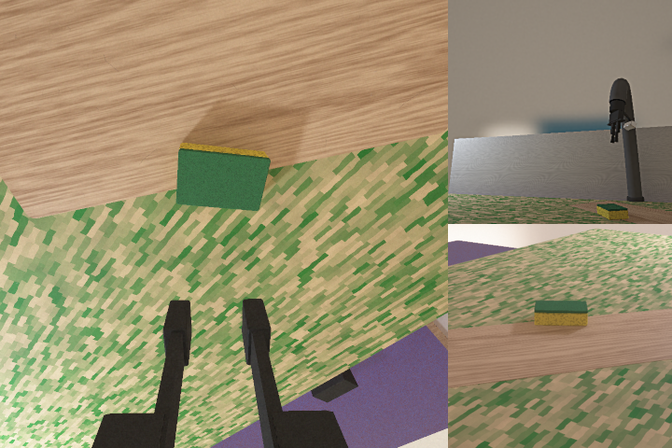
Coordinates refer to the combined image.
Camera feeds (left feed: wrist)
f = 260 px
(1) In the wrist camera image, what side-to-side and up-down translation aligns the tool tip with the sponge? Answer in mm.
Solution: right 9 mm and up 11 mm
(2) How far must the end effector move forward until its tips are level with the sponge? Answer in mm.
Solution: about 244 mm
